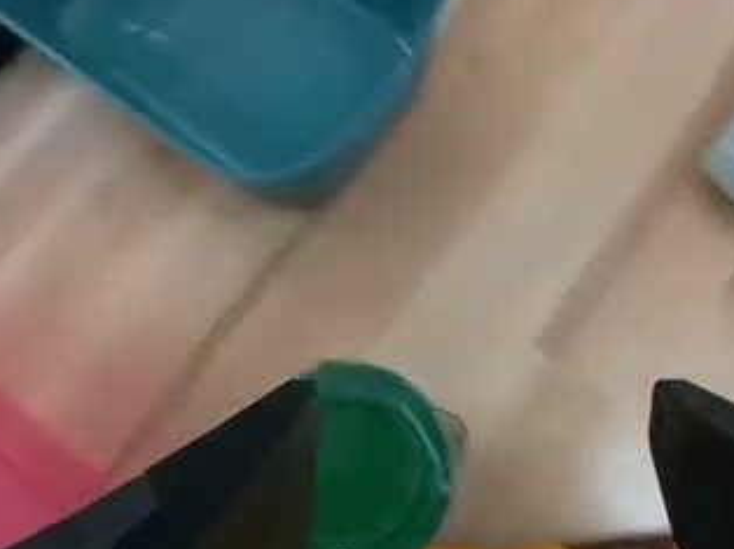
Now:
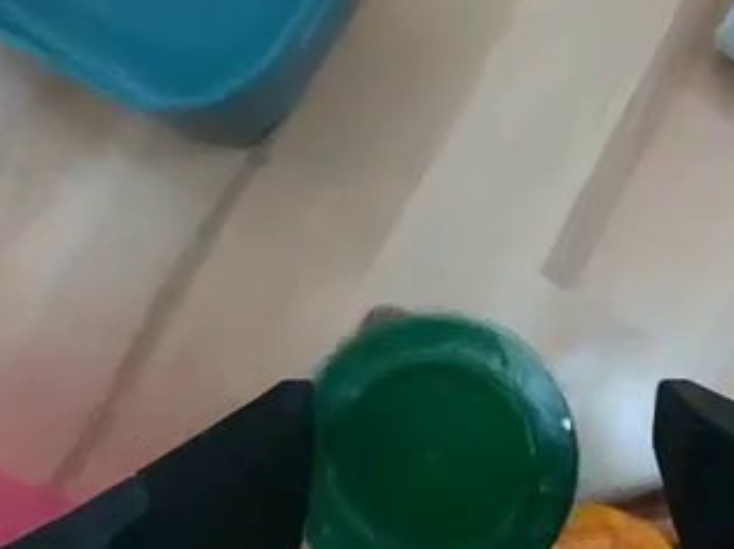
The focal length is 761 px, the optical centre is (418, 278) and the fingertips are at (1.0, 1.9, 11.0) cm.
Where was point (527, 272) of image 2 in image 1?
[521, 342]
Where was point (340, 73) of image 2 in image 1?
[389, 161]
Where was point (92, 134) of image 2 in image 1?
[183, 189]
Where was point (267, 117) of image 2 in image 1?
[323, 191]
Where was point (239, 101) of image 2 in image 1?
[302, 177]
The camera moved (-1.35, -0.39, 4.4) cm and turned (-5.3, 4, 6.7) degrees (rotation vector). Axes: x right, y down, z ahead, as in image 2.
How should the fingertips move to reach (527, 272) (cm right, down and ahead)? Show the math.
In image 1: (521, 342)
Lens distortion: small
Corrected for the turn = (521, 342) rotated by (5.3, -4, -6.7) degrees = (470, 262)
Shift in x = 470 - 527 = -57 px
Pixels from centre = 470 - 418 = 52 px
Depth = (focal length · move right - pixels from centre · move ahead) / shift = (761 · (-1.35) - 52 · 4.4) / (-57) = (-1027.35 - 228.8) / (-57) = -1256.15 / (-57) = 22.0 cm
Right of the camera = (x - centre x) · depth / focal length = (527 - 418) · 22.0 / 761 = 3.2 cm
Down from the camera = (y - centre y) · depth / focal length = (272 - 278) · 22.0 / 761 = -0.2 cm
Offset = (right, down, depth) - fingertips = (3.2, -0.2, 22.0) - (1.0, 1.9, 11.0) = (2.2, -2.1, 11.0) cm
Would closing now pinch that exact spot? no
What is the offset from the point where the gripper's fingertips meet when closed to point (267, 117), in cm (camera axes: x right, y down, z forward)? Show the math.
In image 1: (323, 191)
Lens distortion: small
Corrected for the turn = (323, 191) rotated by (5.3, -4, -6.7) degrees = (253, 133)
Shift in y = 133 - 117 = 16 px
Pixels from centre = 133 - 278 = -145 px
Depth = (focal length · move down - pixels from centre · move ahead) / shift = (761 · (-0.39) - (-145) · 4.4) / 16 = (-296.79 - (-638)) / 16 = 341.21 / 16 = 21.3 cm
Right of the camera = (x - centre x) · depth / focal length = (267 - 418) · 21.3 / 761 = -4.2 cm
Down from the camera = (y - centre y) · depth / focal length = (117 - 278) · 21.3 / 761 = -4.5 cm
Offset = (right, down, depth) - fingertips = (-4.2, -4.5, 21.3) - (1.0, 1.9, 11.0) = (-5.2, -6.4, 10.3) cm
Would closing now pinch that exact spot? no
